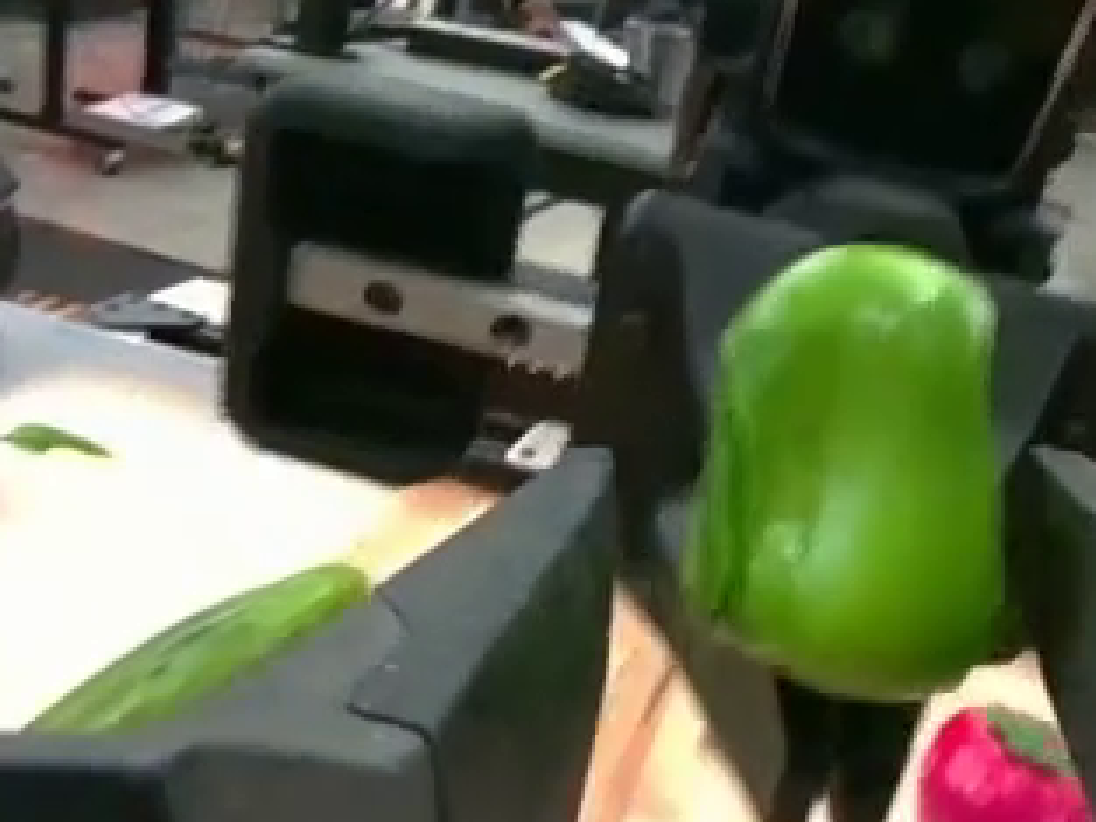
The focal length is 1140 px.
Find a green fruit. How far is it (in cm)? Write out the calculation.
Pixel: (842, 547)
Endpoints: (843, 246), (843, 694)
Size in the image = 694 - 246 = 448 px
Real size ~ 3.9 cm
Depth = focal length * real size / size in the image = 1140 * 3.9 / 448 = 9.9 cm
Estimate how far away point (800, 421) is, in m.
0.10
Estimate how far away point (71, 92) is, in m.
4.25
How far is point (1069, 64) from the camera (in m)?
0.18
